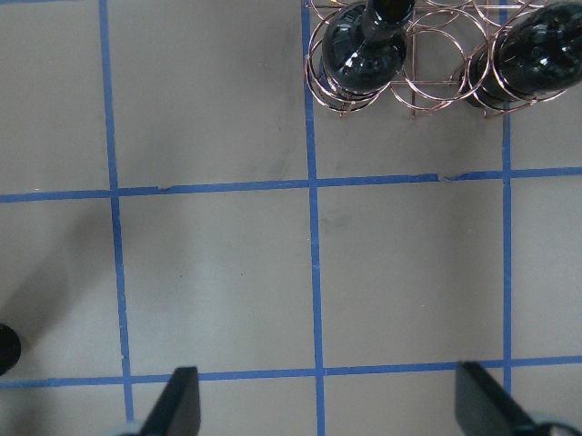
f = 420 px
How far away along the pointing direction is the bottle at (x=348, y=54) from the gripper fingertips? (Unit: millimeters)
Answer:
Approximately 185 millimeters.
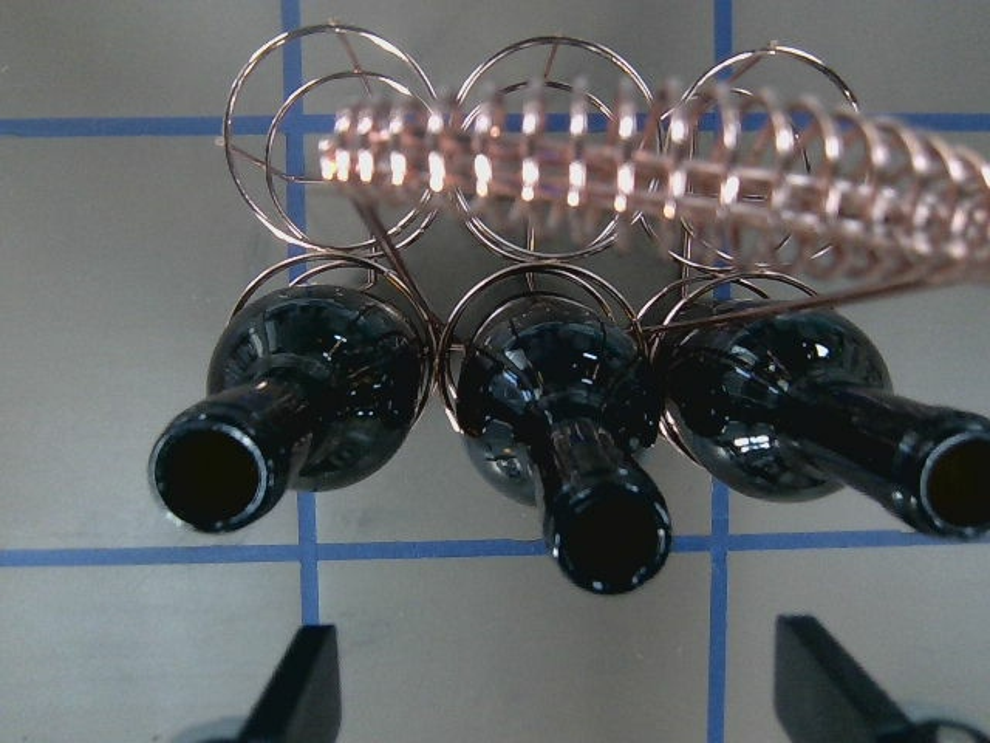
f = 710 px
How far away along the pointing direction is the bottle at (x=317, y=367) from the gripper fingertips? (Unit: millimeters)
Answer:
Approximately 50 millimeters.
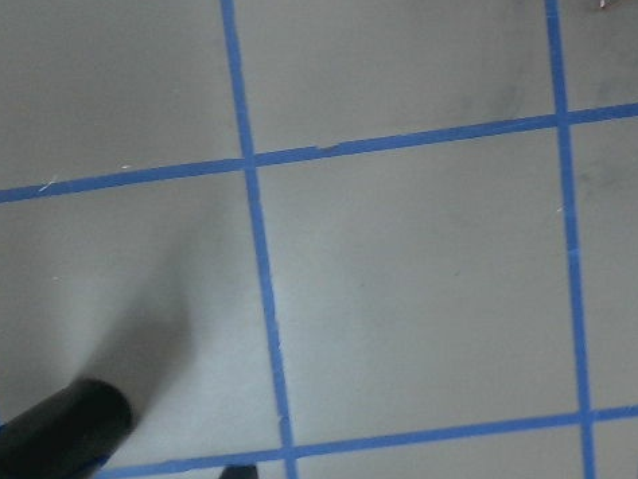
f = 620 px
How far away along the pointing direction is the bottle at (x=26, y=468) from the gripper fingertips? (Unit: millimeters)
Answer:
Approximately 209 millimeters.
